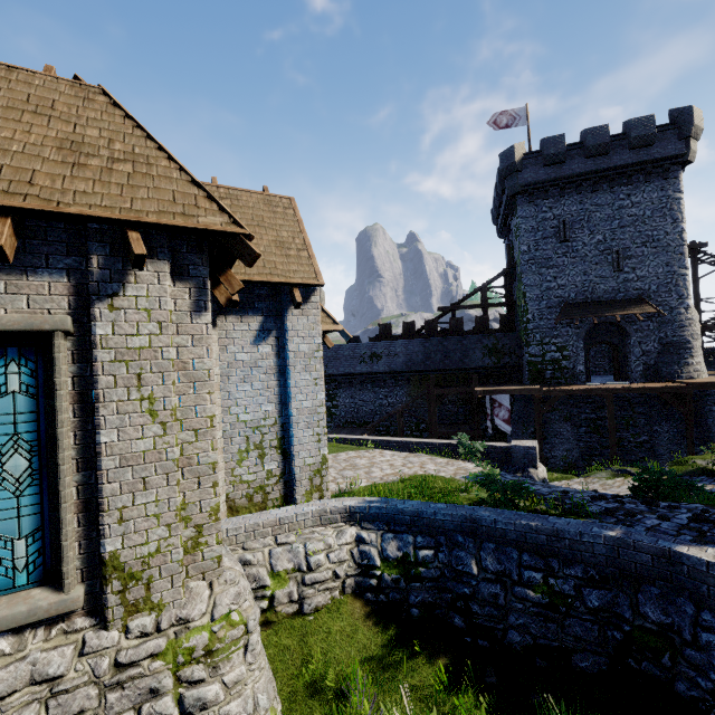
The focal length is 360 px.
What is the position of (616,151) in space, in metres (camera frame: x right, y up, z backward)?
(17.17, 13.68, -23.73)

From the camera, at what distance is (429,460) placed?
13398 mm

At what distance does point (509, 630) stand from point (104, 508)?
692 cm

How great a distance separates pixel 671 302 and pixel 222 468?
1123 inches

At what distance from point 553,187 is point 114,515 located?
3021 cm

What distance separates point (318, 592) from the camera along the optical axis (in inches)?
277

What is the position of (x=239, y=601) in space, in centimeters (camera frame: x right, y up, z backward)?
(-187, -388, -568)

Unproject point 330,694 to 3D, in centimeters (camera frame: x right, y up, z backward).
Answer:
(-47, -578, -614)

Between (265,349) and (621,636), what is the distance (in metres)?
8.79

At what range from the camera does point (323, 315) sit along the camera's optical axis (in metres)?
10.4

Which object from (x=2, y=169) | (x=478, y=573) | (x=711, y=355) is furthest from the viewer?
(x=711, y=355)

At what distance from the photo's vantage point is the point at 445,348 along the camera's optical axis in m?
29.1

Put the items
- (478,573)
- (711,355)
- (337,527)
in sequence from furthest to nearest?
1. (711,355)
2. (337,527)
3. (478,573)

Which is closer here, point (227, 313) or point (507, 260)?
point (227, 313)

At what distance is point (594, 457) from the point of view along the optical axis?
23.5 m

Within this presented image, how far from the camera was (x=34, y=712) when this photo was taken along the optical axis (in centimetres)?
436

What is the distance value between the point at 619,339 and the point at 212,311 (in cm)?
2712

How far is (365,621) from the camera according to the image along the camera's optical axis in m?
7.02

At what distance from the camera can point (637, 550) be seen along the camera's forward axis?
19.2ft

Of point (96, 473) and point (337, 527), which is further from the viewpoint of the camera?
point (337, 527)

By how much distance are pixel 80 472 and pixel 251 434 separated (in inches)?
165

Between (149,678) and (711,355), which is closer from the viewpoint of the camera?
(149,678)

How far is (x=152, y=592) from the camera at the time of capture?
16.8 ft
